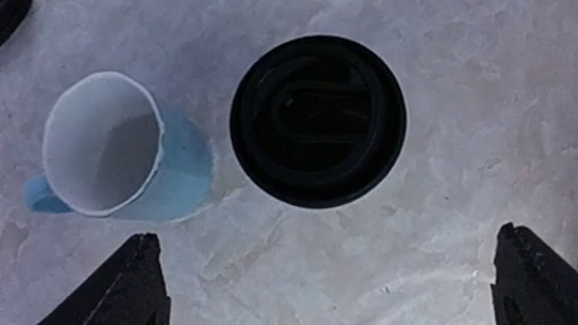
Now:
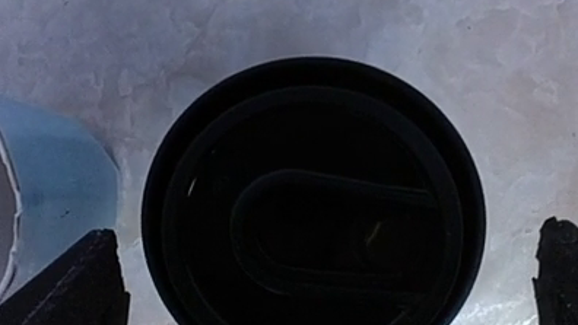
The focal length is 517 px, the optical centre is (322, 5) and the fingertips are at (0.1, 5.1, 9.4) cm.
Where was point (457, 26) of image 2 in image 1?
[424, 37]
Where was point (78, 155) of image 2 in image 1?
[190, 134]
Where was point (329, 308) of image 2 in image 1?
[326, 147]
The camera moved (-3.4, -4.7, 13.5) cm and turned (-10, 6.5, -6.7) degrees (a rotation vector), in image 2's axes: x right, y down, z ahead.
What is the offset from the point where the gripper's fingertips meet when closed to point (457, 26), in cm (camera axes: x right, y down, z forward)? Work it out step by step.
Match in image 1: (424, 37)
Lens distortion: small
Without the rotation = (424, 37) rotated by (10, -6.5, 6.7) degrees = (365, -45)
Parallax in x = 365 - 457 = -92 px
Pixels from centre = 365 - 322 = 43 px
Depth = (focal length · move right - pixels from centre · move ahead) / parallax = (517 · (-3.4) - 43 · 13.5) / (-92) = (-1757.8 - 580.5) / (-92) = -2338.3 / (-92) = 25.4 cm
Right of the camera ≈ 6.8 cm
Down from the camera ≈ 1.1 cm
From the fingertips = (right, down, depth) - fingertips = (6.8, 1.1, 25.4) - (0.1, 5.1, 9.4) = (6.7, -4.0, 16.0) cm
Between the fingers? no
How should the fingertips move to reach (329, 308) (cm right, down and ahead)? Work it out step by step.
Match in image 1: (326, 147)
Lens distortion: too large to triangulate
Depth by eye ≈ 10.5 cm
Right of the camera ≈ 0.2 cm
Down from the camera ≈ 7.0 cm
From the fingertips = (right, down, depth) - fingertips = (0.2, 7.0, 10.5) - (0.1, 5.1, 9.4) = (0.1, 1.9, 1.1) cm
Between the fingers? no
